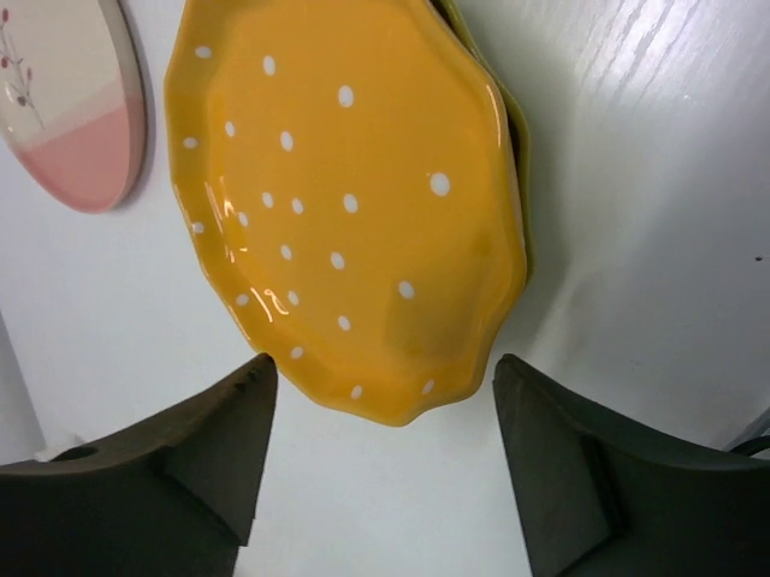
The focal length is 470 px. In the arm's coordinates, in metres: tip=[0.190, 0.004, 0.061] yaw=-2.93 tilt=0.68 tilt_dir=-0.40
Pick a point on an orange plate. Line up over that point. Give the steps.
Orange plate: at (349, 204)
Going straight down, the gripper lands at: (448, 308)
Gap right in the image: about -0.047 m
Gap up in the image: about 0.033 m
Image right, in the arm's axes = (cos(yaw), sin(yaw)) = (cos(-2.93), sin(-2.93)) = (-0.978, -0.210)
Image up, in the arm's axes = (-sin(yaw), cos(yaw)) = (0.210, -0.978)
Move = gap right * image right + gap up * image up = -0.047 * (-0.978, -0.210) + 0.033 * (0.210, -0.978) = (0.053, -0.022) m
Goal = tip + move = (0.190, 0.004) + (0.053, -0.022) = (0.243, -0.018) m
Length of the move = sqrt(0.053^2 + (-0.022)^2) = 0.057 m
Lined up to begin with (within 0.02 m)? 0.057 >= 0.02, so no
